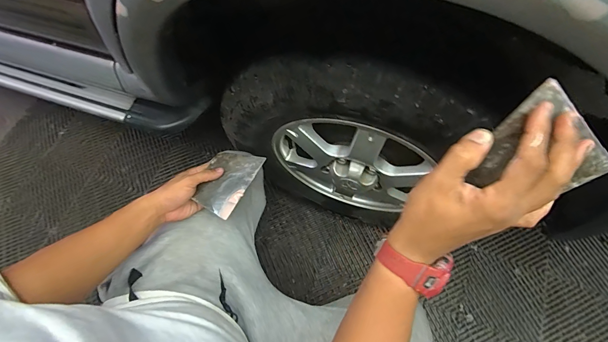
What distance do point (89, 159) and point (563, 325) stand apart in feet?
4.920

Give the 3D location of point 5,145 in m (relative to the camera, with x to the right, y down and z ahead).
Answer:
(-1.039, -0.089, 1.085)

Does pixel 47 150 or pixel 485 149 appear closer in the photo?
pixel 485 149

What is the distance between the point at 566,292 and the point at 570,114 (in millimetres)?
870

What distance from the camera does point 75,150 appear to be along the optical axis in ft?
3.498

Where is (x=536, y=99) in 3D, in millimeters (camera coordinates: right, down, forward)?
(188, -58, 252)

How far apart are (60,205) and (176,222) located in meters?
0.659

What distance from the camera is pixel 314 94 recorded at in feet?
1.508

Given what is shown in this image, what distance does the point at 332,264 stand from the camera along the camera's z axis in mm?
899

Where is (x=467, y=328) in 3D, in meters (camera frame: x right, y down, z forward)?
(0.438, 0.422, 0.834)

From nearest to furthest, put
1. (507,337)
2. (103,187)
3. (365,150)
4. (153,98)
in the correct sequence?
(365,150), (153,98), (507,337), (103,187)

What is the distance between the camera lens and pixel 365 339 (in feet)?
1.013

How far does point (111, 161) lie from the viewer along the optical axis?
104.4 centimetres

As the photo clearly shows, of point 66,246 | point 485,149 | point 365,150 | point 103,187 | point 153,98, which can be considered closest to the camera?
point 485,149

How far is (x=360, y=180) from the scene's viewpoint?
25.48 inches

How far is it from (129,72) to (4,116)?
0.938 metres

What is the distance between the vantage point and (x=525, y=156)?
0.822ft

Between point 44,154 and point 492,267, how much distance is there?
1467 millimetres

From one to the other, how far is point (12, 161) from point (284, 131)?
103.6cm

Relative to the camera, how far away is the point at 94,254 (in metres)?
0.466

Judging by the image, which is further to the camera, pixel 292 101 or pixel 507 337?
pixel 507 337

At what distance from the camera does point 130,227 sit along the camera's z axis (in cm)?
50.9

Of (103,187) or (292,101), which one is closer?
(292,101)
